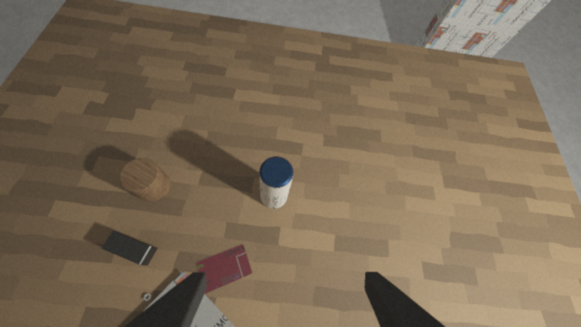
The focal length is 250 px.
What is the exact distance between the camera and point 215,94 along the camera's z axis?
59.3cm

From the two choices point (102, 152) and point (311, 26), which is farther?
point (311, 26)

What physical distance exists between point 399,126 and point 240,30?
19.73 inches

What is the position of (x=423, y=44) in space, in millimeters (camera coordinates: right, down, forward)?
(719, -645, 1343)

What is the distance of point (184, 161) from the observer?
51.6 cm

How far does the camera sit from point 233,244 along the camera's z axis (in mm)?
458

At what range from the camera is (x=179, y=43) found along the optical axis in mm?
650

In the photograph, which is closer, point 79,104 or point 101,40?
point 79,104

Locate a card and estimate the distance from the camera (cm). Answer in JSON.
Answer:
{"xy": [225, 267], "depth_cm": 44.0}

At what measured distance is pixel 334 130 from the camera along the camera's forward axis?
22.93 inches

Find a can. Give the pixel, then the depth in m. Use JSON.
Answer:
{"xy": [275, 181], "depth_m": 0.374}

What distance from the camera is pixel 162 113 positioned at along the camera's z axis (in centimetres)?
55.8

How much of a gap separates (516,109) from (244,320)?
2.725 ft

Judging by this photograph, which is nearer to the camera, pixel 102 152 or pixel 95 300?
pixel 95 300

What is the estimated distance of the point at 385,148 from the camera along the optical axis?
1.885 feet

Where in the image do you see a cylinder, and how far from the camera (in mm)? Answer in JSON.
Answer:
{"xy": [144, 179], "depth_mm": 428}

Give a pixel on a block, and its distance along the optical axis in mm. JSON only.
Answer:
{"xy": [129, 248], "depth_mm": 411}

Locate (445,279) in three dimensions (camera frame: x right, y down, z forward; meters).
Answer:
(0.291, 0.218, 0.467)

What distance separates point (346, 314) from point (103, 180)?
0.52m

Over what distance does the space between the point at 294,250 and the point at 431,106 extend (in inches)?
19.79

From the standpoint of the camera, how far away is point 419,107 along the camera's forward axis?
0.64 metres
